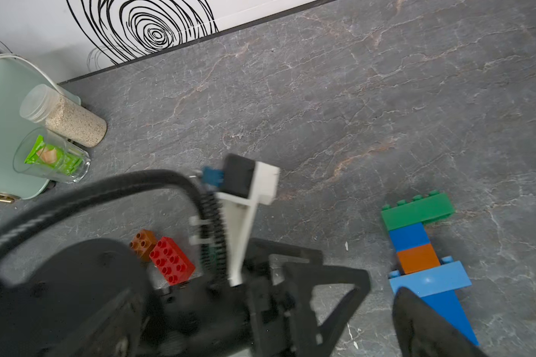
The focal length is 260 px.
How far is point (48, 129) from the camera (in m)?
0.477
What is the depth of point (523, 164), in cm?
26.7
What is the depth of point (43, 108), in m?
0.441
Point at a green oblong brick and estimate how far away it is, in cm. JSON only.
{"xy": [433, 208], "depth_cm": 25.3}
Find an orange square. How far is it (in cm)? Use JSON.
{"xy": [417, 258], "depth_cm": 24.2}
